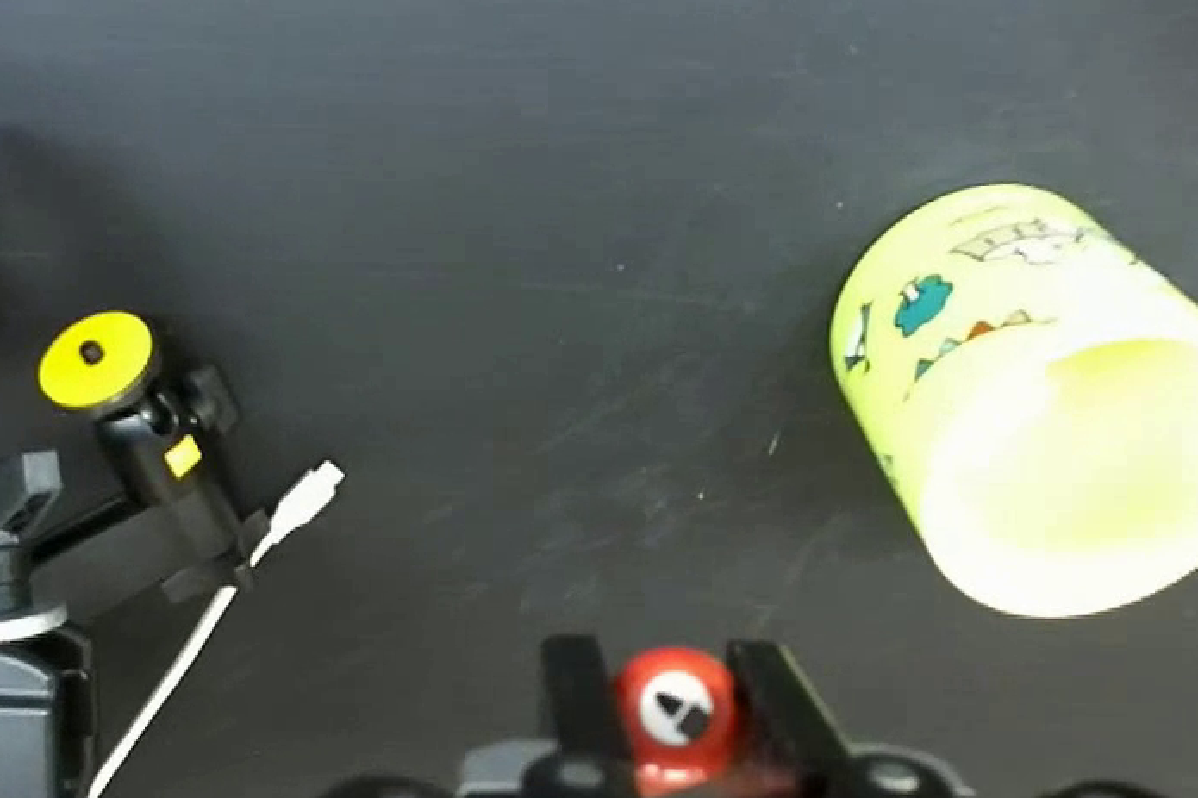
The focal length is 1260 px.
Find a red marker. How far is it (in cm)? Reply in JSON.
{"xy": [671, 685], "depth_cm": 16.0}
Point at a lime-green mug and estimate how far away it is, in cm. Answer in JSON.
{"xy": [1069, 412], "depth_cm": 36.5}
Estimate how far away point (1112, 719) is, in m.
0.495
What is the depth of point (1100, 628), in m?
0.467
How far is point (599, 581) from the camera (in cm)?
45.2
